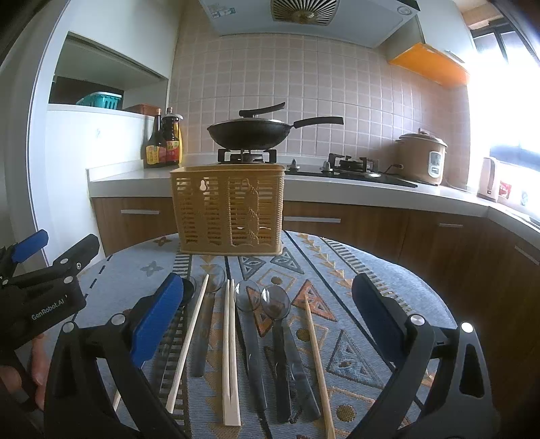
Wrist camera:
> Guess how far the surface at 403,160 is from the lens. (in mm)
The camera is 886 mm from the surface at 403,160.
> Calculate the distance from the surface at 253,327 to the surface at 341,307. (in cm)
It's about 11.1 cm.
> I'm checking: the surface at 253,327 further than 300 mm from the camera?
No.
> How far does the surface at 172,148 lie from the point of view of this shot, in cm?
It's about 85.6 cm away.
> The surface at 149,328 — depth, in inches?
I'd estimate 2.6 in.
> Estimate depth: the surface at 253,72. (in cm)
The camera is 87.3 cm from the surface at 253,72.
